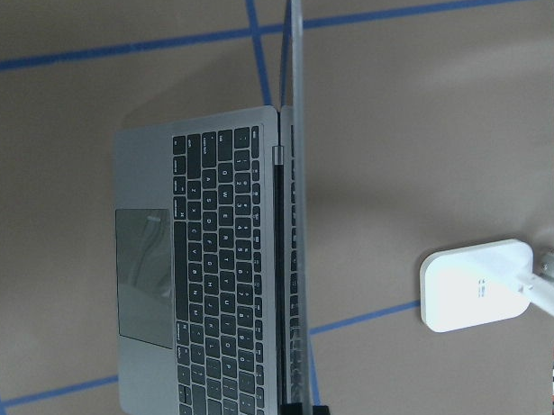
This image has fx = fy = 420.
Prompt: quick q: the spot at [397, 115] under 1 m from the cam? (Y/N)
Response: Y

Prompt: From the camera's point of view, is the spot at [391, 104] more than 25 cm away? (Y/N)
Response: Y

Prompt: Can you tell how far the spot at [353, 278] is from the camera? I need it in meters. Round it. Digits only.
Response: 0.57

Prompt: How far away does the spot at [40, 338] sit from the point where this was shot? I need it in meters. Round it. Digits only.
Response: 0.51

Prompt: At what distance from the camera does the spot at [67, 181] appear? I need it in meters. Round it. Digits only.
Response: 0.47

